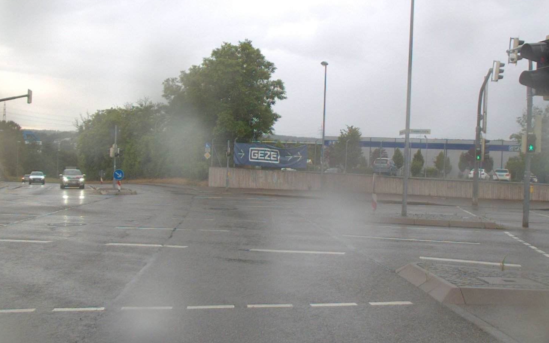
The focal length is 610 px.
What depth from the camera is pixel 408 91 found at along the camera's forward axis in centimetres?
1972

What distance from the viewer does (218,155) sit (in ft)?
163

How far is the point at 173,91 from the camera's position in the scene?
57920 millimetres

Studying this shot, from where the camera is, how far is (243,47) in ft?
157

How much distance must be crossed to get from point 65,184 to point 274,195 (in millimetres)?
19733

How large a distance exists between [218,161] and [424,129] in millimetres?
30321

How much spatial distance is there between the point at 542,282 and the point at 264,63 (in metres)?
43.7

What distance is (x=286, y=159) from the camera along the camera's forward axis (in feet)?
137

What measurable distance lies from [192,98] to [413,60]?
34.6m

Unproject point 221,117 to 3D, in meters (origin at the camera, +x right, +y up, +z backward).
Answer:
(-4.15, 4.03, -47.60)

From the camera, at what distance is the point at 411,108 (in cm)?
1977

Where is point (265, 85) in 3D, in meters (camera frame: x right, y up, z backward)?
(-0.75, 6.78, -49.93)

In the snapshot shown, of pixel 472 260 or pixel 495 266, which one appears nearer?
pixel 495 266

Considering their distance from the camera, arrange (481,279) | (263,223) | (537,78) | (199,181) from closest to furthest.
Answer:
(537,78) < (481,279) < (263,223) < (199,181)

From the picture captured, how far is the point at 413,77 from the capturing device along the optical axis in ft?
64.3

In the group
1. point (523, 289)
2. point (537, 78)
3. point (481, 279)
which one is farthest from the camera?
point (481, 279)

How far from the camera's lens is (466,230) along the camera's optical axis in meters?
16.6

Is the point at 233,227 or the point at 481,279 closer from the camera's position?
the point at 481,279

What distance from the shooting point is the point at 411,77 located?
64.6 feet

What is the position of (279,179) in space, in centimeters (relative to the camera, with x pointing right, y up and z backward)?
(31, -53, -4207)

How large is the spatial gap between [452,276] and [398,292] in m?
0.83

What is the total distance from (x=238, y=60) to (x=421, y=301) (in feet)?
140

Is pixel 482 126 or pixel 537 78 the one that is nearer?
pixel 537 78
